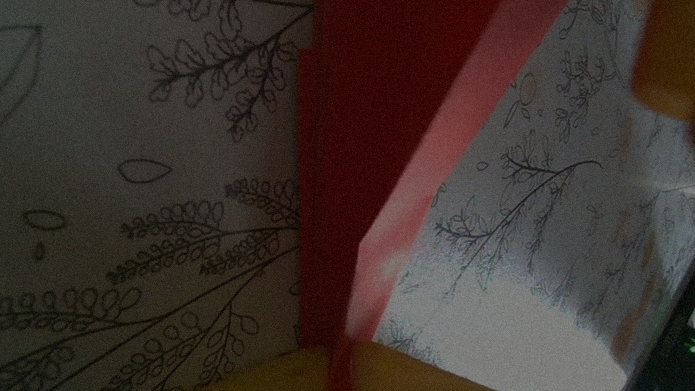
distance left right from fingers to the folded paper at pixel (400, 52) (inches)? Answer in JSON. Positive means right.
{"right_in": 0.3}
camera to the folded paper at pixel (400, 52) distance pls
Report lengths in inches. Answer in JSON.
{"value_in": 2.8}
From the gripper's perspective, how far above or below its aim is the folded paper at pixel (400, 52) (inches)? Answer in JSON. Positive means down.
{"down_in": -2.4}
